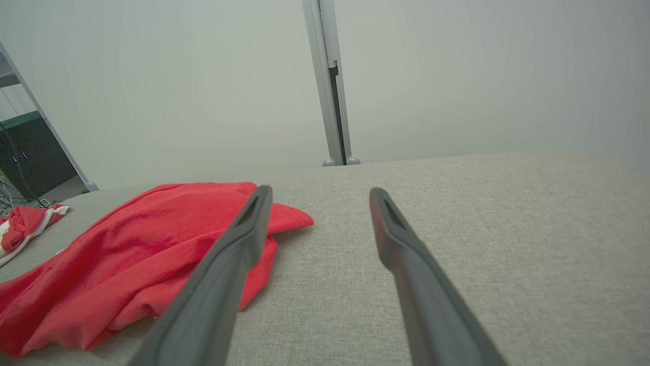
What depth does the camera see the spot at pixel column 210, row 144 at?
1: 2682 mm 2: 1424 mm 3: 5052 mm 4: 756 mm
4
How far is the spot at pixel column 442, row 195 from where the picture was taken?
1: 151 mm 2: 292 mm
2
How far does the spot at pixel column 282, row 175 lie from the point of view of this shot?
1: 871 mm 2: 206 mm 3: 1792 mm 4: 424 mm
4
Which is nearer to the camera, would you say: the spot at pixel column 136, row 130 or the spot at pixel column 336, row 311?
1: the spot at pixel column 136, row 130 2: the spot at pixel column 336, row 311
2
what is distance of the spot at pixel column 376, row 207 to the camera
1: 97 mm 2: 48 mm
1
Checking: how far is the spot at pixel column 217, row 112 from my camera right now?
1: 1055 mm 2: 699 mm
2
